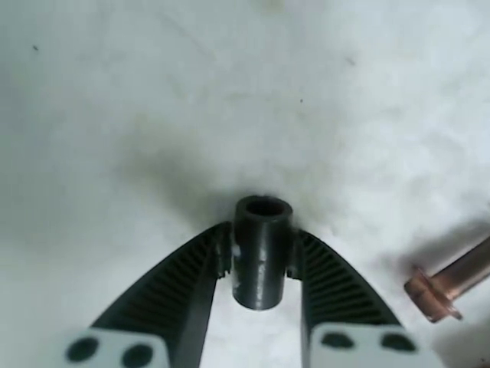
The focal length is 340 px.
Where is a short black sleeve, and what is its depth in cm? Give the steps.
Location: (262, 248)
Edge pixels: (260, 310), (264, 196)
Size in the image = √((264 − 260)² + (310 − 196)²) = 114 px
True size ≈ 3.9 cm
Depth = focal length × true size / size in the image = 340 × 3.9 / 114 = 11.6 cm
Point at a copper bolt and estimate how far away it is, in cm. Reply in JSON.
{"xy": [448, 281], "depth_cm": 10.9}
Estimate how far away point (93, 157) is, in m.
0.11
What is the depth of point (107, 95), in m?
0.10
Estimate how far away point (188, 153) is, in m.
0.10
